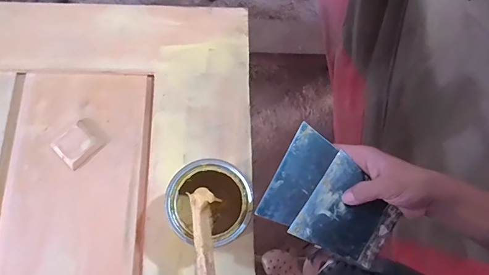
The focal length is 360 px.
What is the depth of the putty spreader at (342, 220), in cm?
40.4
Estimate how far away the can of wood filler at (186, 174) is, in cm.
48.4
